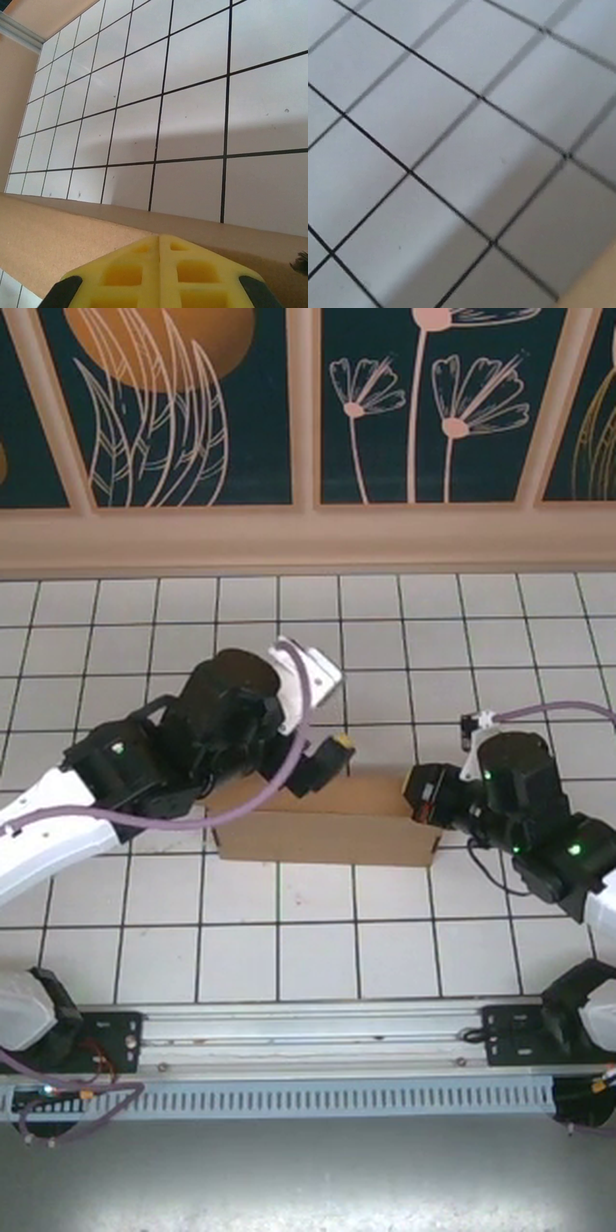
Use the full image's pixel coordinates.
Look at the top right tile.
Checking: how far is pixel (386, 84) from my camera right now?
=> Roughly 18.6 inches.
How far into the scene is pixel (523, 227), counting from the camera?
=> Roughly 15.4 inches.
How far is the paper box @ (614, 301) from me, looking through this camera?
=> Roughly 8.1 inches.
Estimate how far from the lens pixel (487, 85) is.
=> Roughly 17.9 inches.
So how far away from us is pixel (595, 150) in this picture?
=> Roughly 16.1 inches.
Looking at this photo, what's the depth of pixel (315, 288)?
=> Roughly 15.5 inches.
